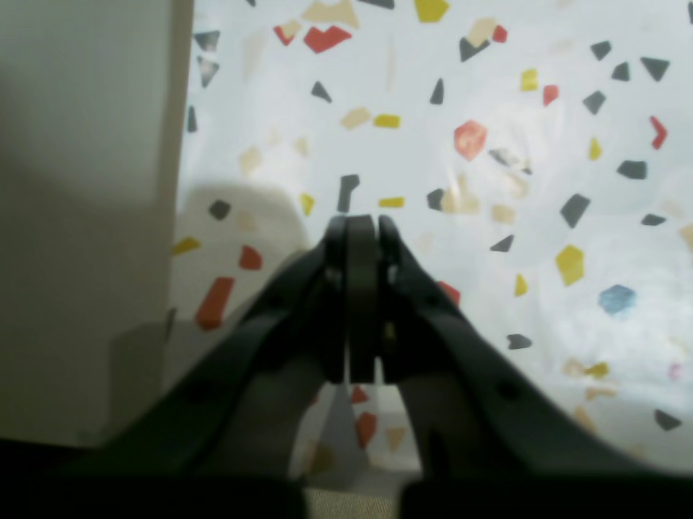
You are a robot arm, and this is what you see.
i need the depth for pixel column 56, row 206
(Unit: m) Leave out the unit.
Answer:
0.152
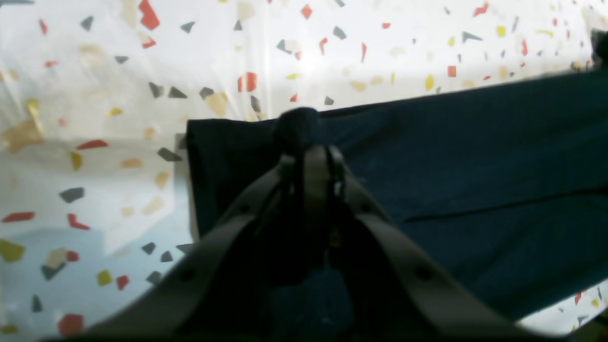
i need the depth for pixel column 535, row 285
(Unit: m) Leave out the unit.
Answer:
0.244
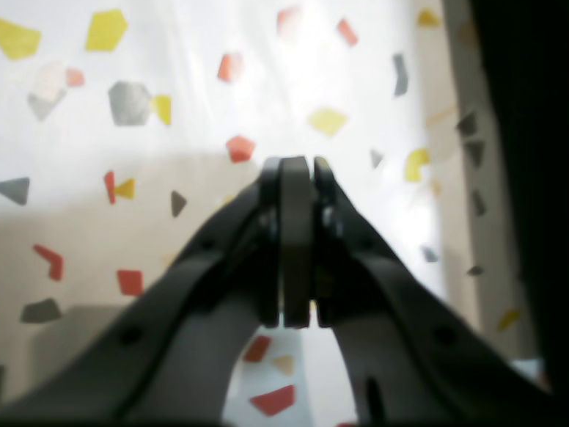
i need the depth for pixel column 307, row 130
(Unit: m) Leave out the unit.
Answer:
0.127
